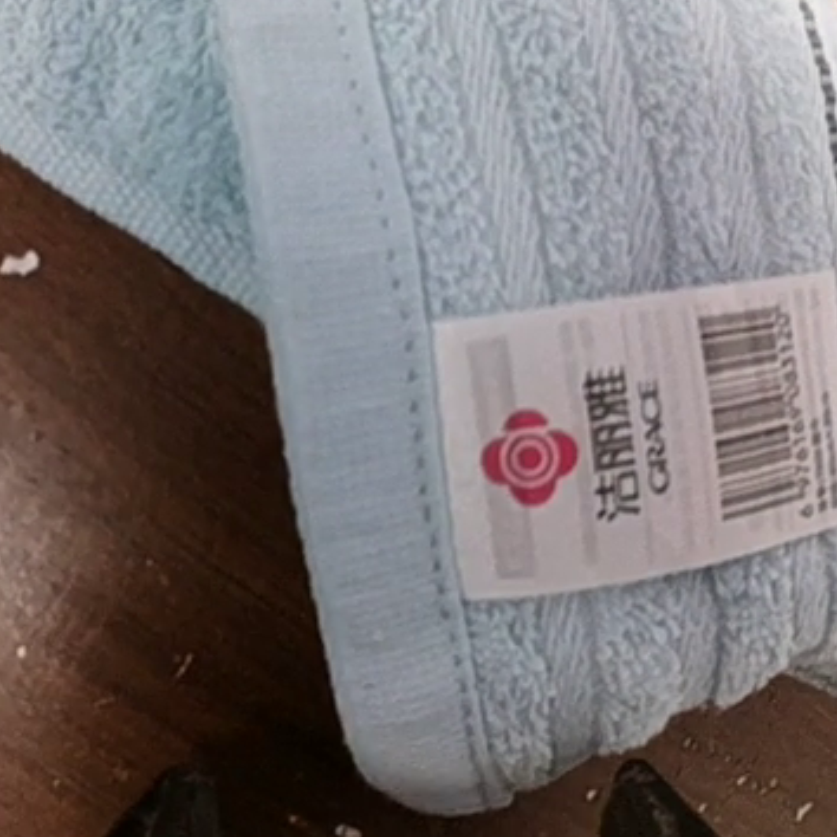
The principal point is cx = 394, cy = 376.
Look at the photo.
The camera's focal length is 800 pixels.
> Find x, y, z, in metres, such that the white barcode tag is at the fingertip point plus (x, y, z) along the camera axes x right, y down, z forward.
(0.026, -0.049, -0.013)
